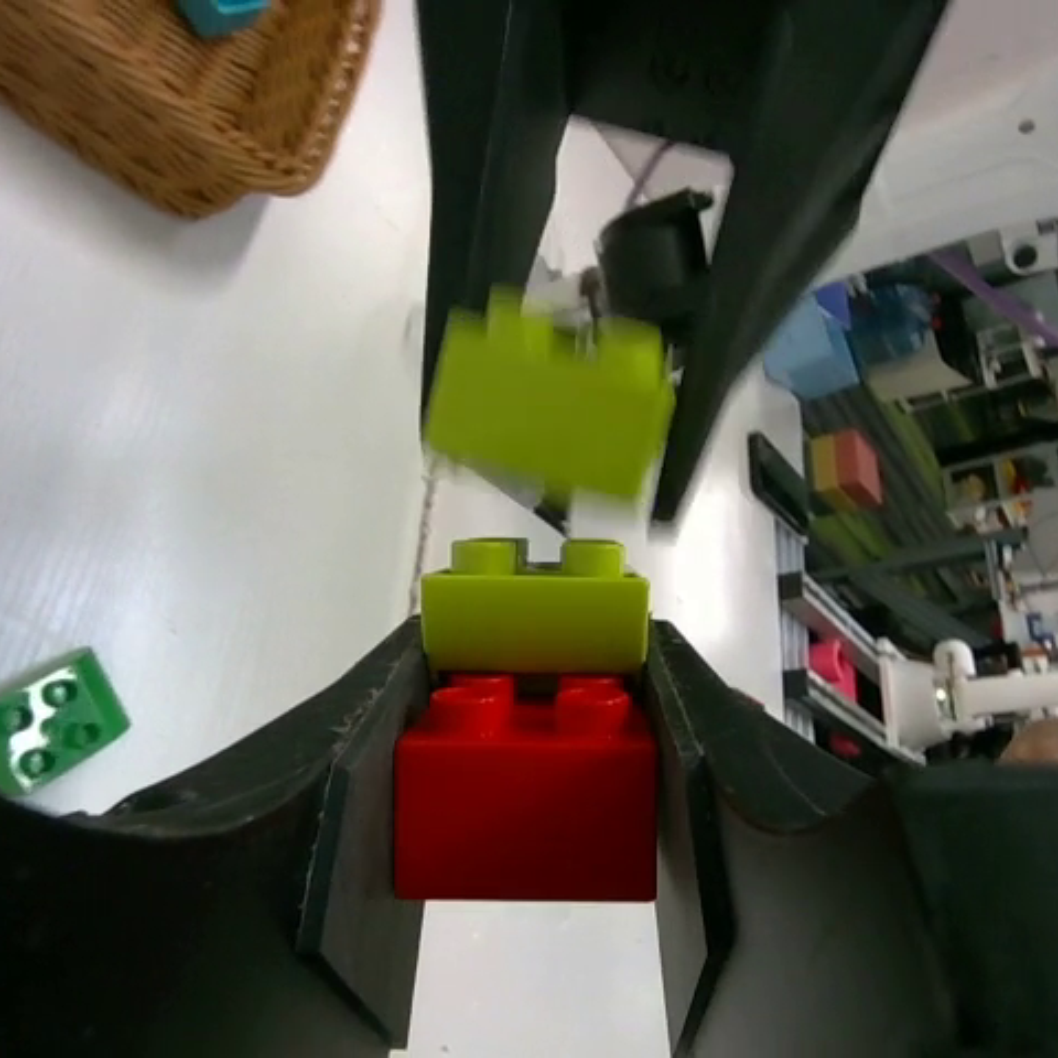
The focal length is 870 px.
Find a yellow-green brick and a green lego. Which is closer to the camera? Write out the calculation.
Yellow-green brick: pixel (549, 413), depth ≈ 11.9 cm
Green lego: pixel (34, 728), depth ≈ 27.6 cm
Depths: 11.9 < 27.6
Closer: yellow-green brick
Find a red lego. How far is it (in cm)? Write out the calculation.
Location: (523, 799)
Edge pixels: (395, 787), (655, 787)
Span in the image = 655 - 395 = 260 px
Actual span ≈ 3.1 cm
Depth = focal length × actual span / span in the image = 870 × 3.1 / 260 = 10.4 cm
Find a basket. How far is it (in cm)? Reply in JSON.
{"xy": [201, 122], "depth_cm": 32.5}
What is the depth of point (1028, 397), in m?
4.95
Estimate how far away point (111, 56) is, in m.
0.30
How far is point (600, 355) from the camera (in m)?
0.12
